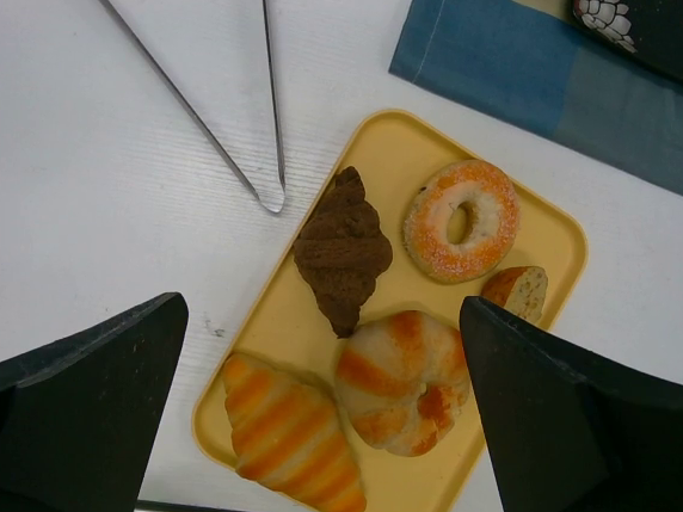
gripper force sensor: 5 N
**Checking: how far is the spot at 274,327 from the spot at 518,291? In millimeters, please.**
186

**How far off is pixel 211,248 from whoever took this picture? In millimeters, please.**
356

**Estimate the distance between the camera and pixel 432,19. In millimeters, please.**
366

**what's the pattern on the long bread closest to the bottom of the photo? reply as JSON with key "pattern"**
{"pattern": "diagonal stripes"}

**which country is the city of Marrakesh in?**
Marrakesh is in Morocco.

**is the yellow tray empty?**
No, there are several baked items on it.

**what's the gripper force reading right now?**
The gripper force reading is 5 N.

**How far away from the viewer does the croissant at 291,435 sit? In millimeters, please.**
322

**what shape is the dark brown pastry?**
It's a croissant shape, wide in the middle and tapering at both ends.

